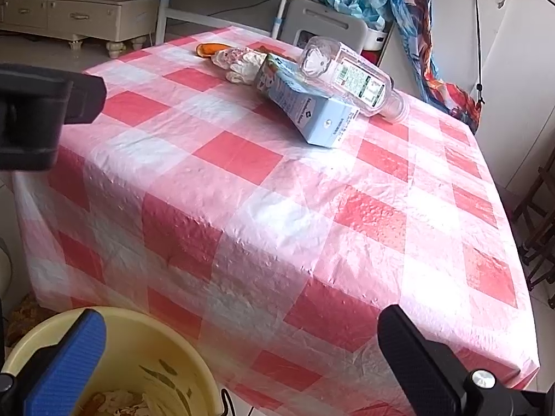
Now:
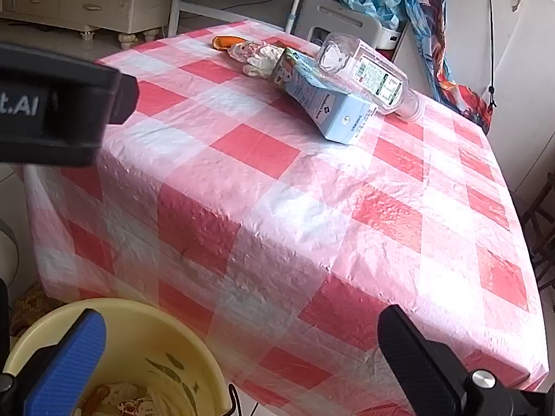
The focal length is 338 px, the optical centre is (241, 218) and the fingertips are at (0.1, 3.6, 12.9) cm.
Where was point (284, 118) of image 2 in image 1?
[266, 123]
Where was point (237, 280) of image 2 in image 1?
[222, 285]
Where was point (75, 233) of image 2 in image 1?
[65, 243]
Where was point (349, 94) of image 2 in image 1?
[330, 98]
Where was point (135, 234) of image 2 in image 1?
[122, 243]
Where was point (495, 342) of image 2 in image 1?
[483, 339]
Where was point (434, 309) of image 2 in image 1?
[419, 308]
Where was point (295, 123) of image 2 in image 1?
[277, 129]
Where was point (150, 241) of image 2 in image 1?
[137, 250]
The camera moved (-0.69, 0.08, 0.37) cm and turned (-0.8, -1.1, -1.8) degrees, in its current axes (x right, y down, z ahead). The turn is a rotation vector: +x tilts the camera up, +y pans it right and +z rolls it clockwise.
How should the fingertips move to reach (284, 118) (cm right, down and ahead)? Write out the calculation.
Match in image 1: (266, 123)
Lens distortion: small
With the camera's turn undone = (266, 123) rotated by (0.8, 1.1, 1.8) degrees = (276, 119)
Parallax in x = 276 - 284 = -8 px, too small to triangulate
Depth by eye ≈ 30.7 cm
Right of the camera ≈ 4.0 cm
Down from the camera ≈ -9.4 cm
Offset = (right, down, depth) - fingertips = (4.0, -9.4, 30.7) - (0.1, 3.6, 12.9) = (3.9, -13.0, 17.8) cm
Between the fingers? no
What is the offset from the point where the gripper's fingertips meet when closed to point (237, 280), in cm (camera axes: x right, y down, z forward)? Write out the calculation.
Match in image 1: (222, 285)
Lens distortion: small
With the camera's turn undone = (222, 285) rotated by (0.8, 1.1, 1.8) degrees = (227, 280)
Parallax in x = 227 - 237 = -10 px
Pixels from centre = 227 - 241 = -14 px
Depth = (focal length · move right - pixels from centre · move ahead) / parallax = (338 · (-0.69) - (-14) · 0.37) / (-10) = (-233.22 - (-5.18)) / (-10) = -228.04 / (-10) = 22.8 cm
Right of the camera = (x - centre x) · depth / focal length = (237 - 241) · 22.8 / 338 = -0.3 cm
Down from the camera = (y - centre y) · depth / focal length = (280 - 218) · 22.8 / 338 = 4.2 cm
Offset = (right, down, depth) - fingertips = (-0.3, 4.2, 22.8) - (0.1, 3.6, 12.9) = (-0.4, 0.6, 9.9) cm
Between the fingers? no
